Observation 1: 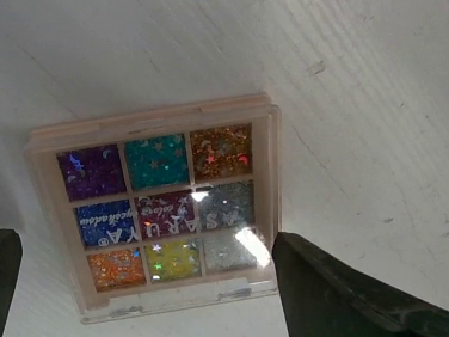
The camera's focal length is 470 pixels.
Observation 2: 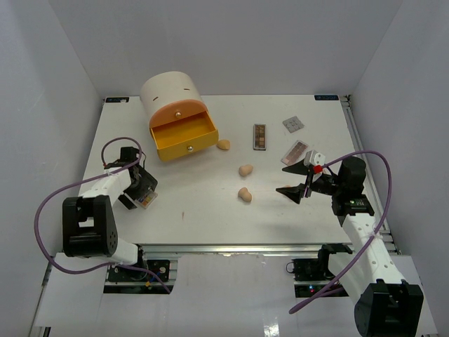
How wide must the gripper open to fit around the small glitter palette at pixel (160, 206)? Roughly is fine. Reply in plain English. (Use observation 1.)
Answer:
Just about 7 cm.
